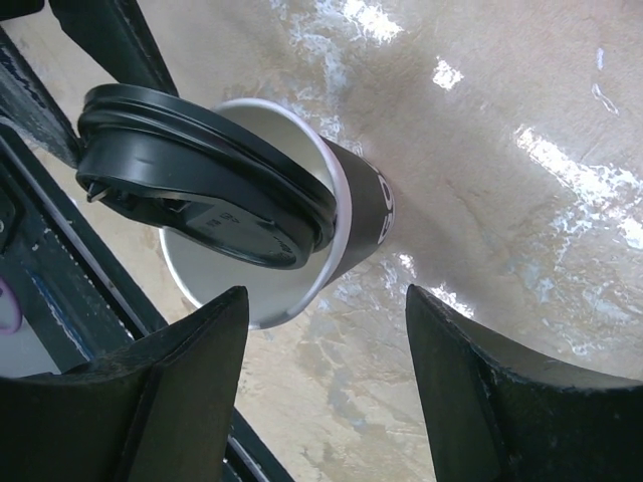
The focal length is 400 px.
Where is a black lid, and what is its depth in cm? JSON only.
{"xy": [168, 163], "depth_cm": 10.3}
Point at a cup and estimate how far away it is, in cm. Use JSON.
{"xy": [204, 273], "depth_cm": 17.4}
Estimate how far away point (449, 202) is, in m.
0.223
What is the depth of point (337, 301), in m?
0.262
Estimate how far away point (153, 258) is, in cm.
33.5
